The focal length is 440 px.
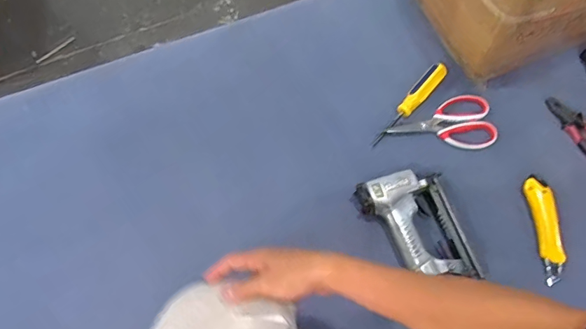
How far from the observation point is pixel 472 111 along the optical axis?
0.78 metres

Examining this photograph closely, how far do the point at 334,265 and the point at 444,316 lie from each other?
0.12 metres

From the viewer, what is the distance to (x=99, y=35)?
192.2 cm

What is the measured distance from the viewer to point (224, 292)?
1.617 ft

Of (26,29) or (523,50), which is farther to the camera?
(26,29)

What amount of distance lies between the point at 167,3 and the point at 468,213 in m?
1.68

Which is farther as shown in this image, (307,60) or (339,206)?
(307,60)

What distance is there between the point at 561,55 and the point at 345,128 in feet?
1.30

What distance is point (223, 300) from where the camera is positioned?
500mm

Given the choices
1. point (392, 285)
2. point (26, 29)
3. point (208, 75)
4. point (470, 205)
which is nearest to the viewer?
point (392, 285)

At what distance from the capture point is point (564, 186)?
0.70m

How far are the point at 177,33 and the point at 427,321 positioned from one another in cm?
174.3

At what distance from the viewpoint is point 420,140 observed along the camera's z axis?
2.429 feet

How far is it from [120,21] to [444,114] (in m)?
1.64

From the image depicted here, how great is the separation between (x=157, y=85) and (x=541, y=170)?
72.0cm

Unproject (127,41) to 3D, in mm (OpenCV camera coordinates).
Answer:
(-696, -515, 1895)

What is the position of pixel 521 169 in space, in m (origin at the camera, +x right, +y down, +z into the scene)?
(0.370, 0.009, 0.721)

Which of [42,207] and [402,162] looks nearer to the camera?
[402,162]

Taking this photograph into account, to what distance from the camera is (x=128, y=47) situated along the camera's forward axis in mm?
1878

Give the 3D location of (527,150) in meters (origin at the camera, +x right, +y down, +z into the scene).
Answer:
(0.385, -0.022, 0.732)

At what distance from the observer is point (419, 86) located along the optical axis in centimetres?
77.8

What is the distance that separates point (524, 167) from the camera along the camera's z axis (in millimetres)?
721

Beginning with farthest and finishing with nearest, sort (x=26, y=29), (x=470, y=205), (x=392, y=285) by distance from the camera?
(x=26, y=29) → (x=470, y=205) → (x=392, y=285)
